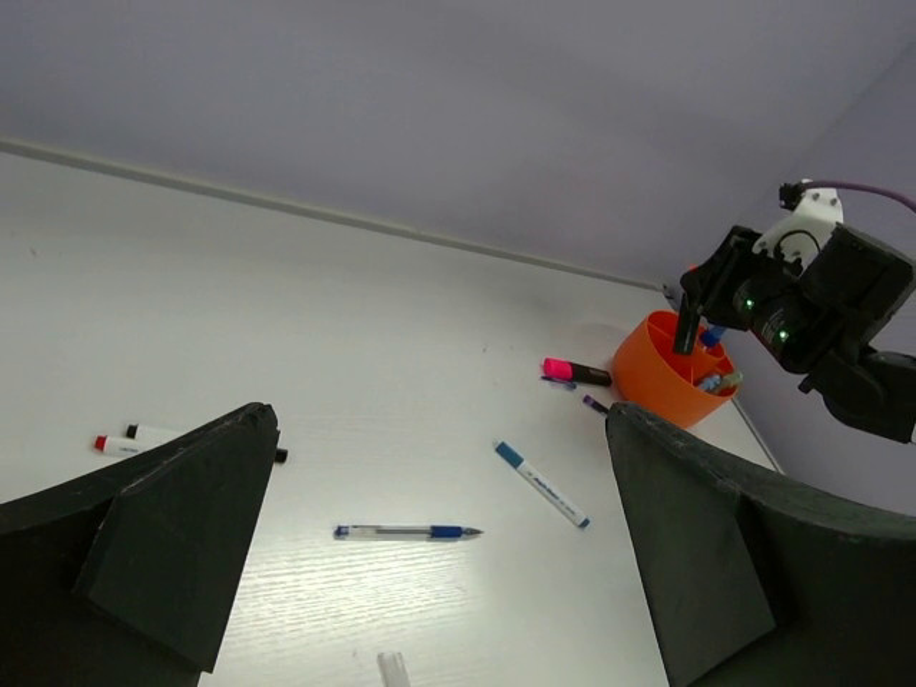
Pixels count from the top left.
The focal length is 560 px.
forward end effector travel left to the blue pen @ 452,533: 11 cm
